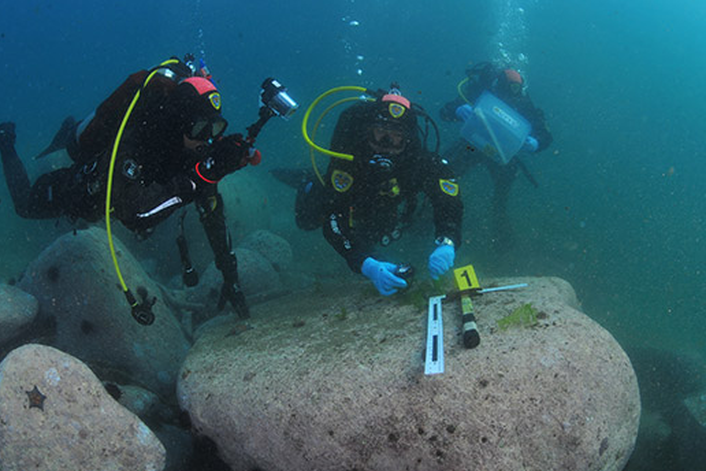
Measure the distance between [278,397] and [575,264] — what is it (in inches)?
388

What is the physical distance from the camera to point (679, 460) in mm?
5435

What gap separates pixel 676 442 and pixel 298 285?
546 cm

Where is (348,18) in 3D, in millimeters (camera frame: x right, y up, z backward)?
(-558, 23671, -49104)

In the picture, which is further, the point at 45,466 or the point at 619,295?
the point at 619,295

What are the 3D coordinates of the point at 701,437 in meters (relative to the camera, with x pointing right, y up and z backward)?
(4.06, -2.36, -5.35)

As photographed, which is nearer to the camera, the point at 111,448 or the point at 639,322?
the point at 111,448

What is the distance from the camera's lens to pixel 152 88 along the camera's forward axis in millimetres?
3855

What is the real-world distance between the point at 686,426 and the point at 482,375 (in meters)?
4.43

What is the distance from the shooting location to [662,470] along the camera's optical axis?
5.30 m

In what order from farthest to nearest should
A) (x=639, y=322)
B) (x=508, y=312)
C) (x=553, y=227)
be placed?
1. (x=553, y=227)
2. (x=639, y=322)
3. (x=508, y=312)

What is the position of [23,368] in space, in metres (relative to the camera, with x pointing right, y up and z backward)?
(-2.18, -0.88, -2.89)

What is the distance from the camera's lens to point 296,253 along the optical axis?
10.5 m

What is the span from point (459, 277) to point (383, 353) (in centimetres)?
125

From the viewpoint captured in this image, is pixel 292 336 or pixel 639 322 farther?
pixel 639 322

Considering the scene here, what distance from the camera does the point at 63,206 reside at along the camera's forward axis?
4795 millimetres

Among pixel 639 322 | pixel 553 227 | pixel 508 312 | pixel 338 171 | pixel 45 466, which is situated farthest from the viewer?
pixel 553 227

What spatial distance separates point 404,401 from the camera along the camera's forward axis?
2887 mm

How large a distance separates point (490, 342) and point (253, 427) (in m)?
1.75

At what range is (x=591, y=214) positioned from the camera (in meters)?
14.7

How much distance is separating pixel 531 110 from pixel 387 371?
8410 millimetres

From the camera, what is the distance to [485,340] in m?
3.19

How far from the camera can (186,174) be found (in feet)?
13.1
